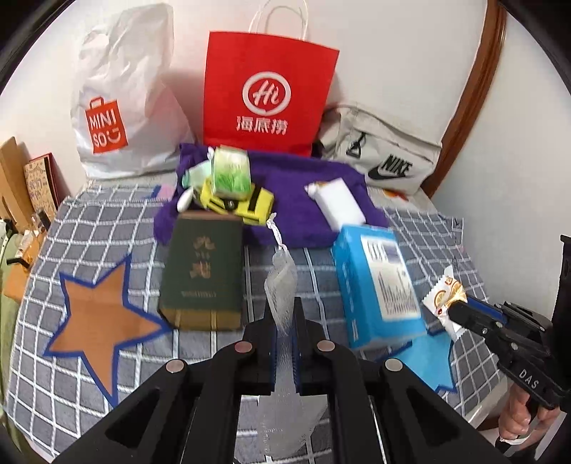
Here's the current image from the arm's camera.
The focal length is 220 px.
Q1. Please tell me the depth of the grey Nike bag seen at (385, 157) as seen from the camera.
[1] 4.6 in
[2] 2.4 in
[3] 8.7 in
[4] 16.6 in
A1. [4] 16.6 in

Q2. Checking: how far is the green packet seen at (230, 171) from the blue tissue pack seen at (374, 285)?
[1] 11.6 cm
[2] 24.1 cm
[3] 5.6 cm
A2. [2] 24.1 cm

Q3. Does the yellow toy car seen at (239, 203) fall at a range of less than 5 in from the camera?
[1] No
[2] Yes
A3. [1] No

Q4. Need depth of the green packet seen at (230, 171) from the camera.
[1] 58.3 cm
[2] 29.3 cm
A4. [2] 29.3 cm

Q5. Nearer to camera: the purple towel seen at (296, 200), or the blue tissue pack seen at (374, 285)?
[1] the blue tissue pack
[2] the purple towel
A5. [1] the blue tissue pack

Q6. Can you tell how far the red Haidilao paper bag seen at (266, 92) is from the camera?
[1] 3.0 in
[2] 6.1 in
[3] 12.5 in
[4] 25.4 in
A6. [3] 12.5 in

